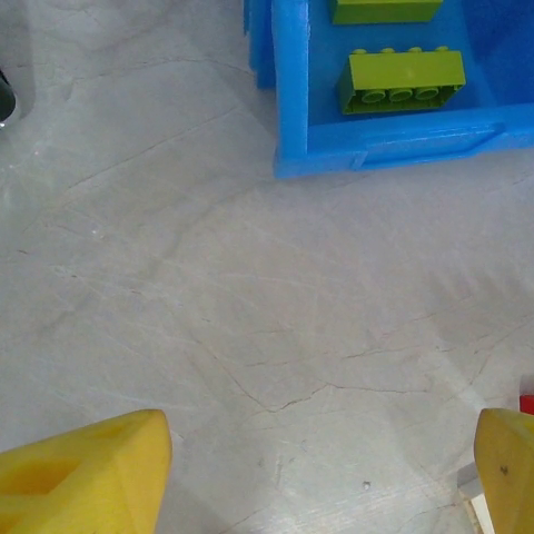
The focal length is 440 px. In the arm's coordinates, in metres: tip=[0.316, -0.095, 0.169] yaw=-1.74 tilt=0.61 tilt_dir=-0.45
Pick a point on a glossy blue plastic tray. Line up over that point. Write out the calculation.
Glossy blue plastic tray: pixel (414, 144)
Spot straight below the gripper: (268, 368)
Offset right in the picture ≈ 0.067 m
Offset up in the picture ≈ 0.111 m
Picture right, in the arm's axes = (cos(yaw), sin(yaw)) = (cos(-1.74), sin(-1.74)) = (-0.168, -0.986)
Picture up, in the arm's axes = (-sin(yaw), cos(yaw)) = (0.986, -0.168)
Move = offset right × picture right + offset up × picture up = 0.067 × (-0.168, -0.986) + 0.111 × (0.986, -0.168) = (0.098, -0.085) m
Target = tip + move = (0.316, -0.095) + (0.098, -0.085) = (0.414, -0.180) m
Length of the move = √(0.098² + (-0.085)²) = 0.130 m
Lined up already (within 0.02 m)? 0.130 ≥ 0.02, so no
